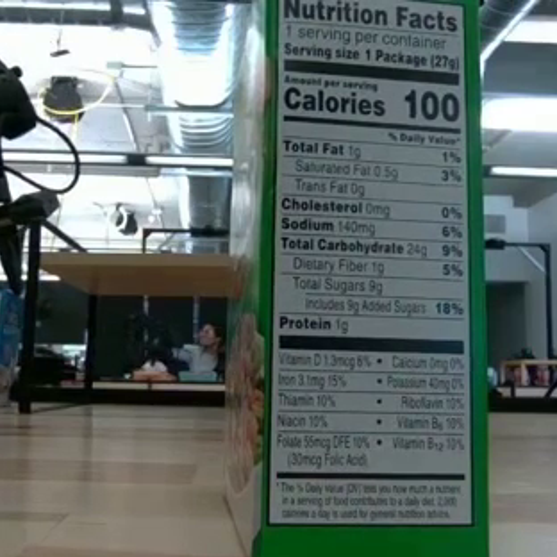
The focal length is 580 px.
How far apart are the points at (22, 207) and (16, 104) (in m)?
0.119
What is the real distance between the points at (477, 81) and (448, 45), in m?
0.034
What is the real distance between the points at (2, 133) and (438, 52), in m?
0.417
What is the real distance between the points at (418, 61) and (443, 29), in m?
0.037
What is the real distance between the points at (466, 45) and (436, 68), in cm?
3.0
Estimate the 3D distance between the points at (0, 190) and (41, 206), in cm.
10.5
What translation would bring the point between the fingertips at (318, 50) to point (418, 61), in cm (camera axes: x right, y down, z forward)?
7.0, 0.6, 0.2
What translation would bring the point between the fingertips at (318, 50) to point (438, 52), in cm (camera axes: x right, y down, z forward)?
8.2, 0.3, -0.3
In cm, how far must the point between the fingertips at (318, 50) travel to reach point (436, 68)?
8.5
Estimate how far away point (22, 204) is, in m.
0.549
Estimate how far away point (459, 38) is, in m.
0.422
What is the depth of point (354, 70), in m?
0.419
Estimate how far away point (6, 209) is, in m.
0.550
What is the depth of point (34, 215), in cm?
54.8
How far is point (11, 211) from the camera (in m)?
0.548
